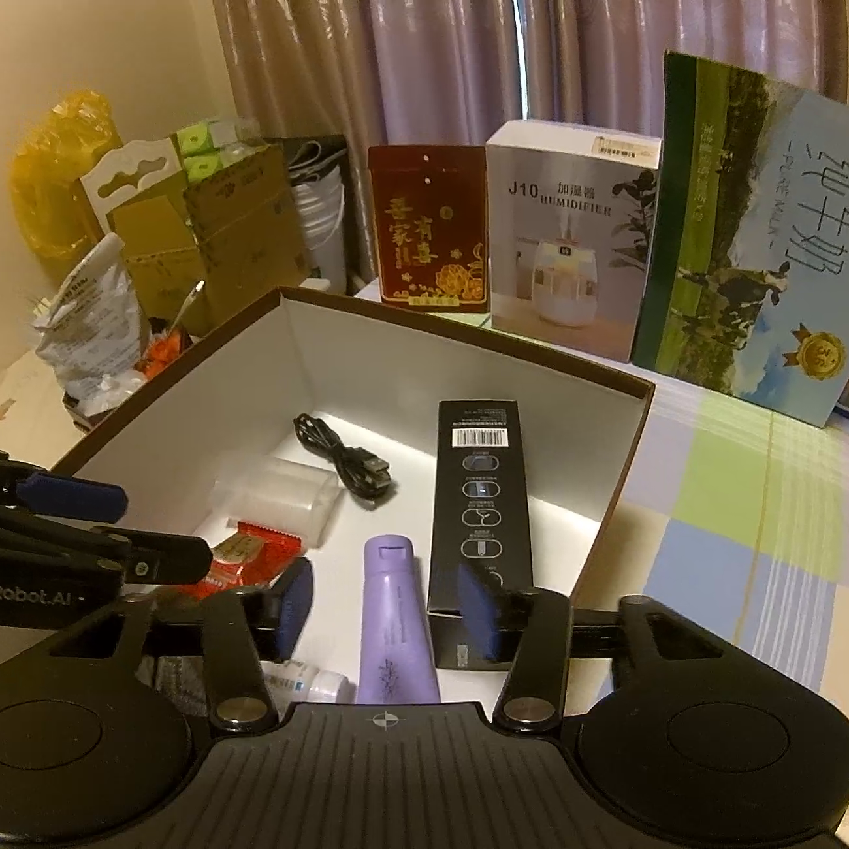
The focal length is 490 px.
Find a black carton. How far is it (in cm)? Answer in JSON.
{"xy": [482, 523], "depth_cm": 21.3}
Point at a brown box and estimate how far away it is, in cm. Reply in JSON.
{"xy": [242, 245], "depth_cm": 102.2}
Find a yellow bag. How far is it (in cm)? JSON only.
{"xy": [68, 142], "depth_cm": 89.8}
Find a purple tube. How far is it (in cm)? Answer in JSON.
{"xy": [398, 673], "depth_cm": 23.4}
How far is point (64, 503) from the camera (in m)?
0.18
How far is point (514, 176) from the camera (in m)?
0.32
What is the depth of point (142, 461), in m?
0.27
